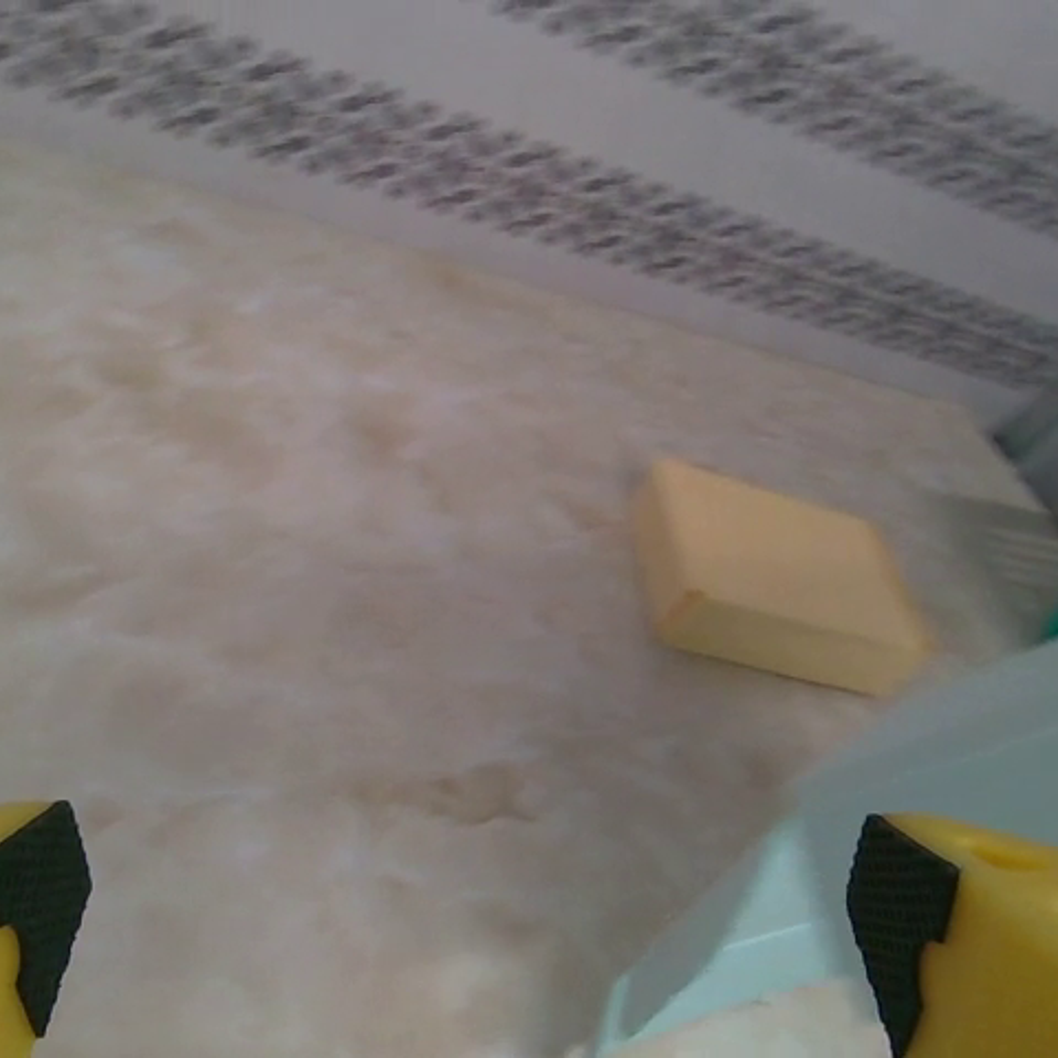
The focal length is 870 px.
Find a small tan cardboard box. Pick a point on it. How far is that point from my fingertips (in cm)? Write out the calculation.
Where the fingertips would meet: at (468, 852), depth ≈ 9.4 cm
Small tan cardboard box: at (774, 583), depth ≈ 45.8 cm
Ahead = object depth − fingertip depth = 45.8 − 9.4 = 36.4 cm
Right of the fingertips ≈ 16.5 cm
Down from the fingertips ≈ -1.0 cm
Total distance = √(ahead² + right² + down²) = √(36.4² + 16.5² + (-1.0)²) = 40.0 cm
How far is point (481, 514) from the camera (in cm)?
47.1
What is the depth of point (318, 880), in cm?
30.8
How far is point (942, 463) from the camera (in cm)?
73.8
